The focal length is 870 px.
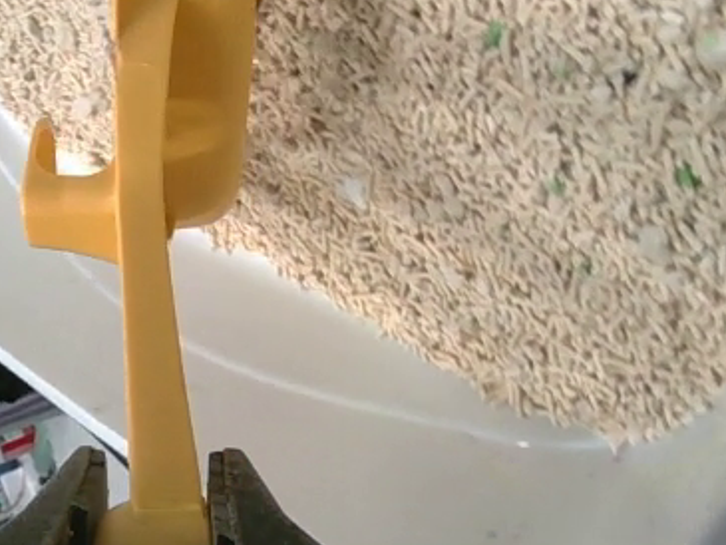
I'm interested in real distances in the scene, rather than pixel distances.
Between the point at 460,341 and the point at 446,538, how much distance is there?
5.0cm

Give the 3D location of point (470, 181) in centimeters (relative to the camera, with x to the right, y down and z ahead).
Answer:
(2.3, -2.0, 20.5)

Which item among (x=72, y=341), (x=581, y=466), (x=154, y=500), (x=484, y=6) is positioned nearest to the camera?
(x=154, y=500)

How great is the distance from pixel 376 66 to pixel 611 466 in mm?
106

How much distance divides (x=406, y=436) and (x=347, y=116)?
0.086 metres

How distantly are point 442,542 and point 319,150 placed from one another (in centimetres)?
10.7

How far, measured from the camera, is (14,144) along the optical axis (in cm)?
34.6

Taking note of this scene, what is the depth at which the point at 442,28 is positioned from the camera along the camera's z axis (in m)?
0.194

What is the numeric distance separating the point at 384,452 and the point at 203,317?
0.080 meters

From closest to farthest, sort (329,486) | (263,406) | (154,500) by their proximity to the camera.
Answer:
(154,500)
(329,486)
(263,406)

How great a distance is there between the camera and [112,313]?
0.305 metres

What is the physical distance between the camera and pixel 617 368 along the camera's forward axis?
0.200 m

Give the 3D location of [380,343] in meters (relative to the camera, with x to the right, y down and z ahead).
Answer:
(0.004, 0.021, 0.252)

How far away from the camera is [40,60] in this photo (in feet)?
1.003

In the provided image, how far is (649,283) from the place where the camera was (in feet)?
0.611

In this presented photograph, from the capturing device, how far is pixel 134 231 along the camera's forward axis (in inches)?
5.86

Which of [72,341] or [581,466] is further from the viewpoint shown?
[72,341]

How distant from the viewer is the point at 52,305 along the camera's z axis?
1.009 feet

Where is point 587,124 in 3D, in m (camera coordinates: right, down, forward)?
(0.042, -0.028, 0.179)

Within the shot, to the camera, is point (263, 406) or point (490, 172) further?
point (263, 406)

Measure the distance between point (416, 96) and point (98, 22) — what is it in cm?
11.8

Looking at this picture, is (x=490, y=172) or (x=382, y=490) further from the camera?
(x=382, y=490)

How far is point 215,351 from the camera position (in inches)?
10.83
